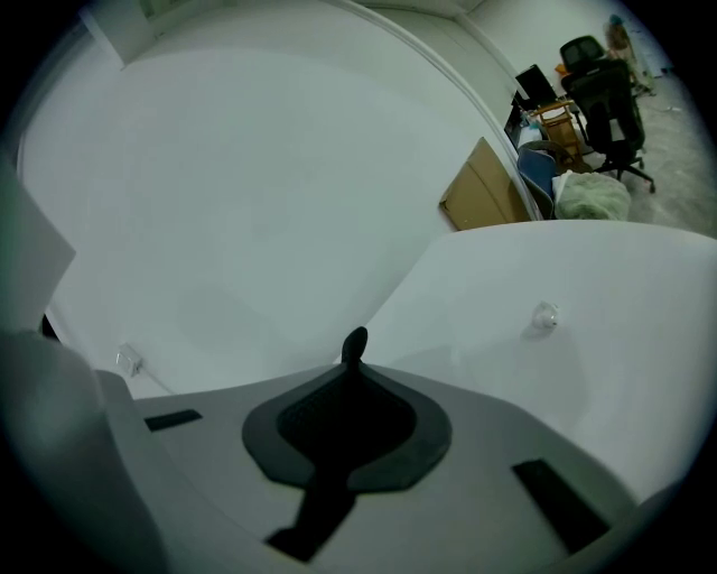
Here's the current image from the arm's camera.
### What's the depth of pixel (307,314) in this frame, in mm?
Approximately 451mm.

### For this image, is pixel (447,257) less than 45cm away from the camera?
Yes.

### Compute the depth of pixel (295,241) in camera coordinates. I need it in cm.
Approximately 41.9cm.

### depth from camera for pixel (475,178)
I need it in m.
Approximately 0.563m.

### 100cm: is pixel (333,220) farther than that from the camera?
No.

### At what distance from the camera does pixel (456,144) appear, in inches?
Approximately 21.1in.

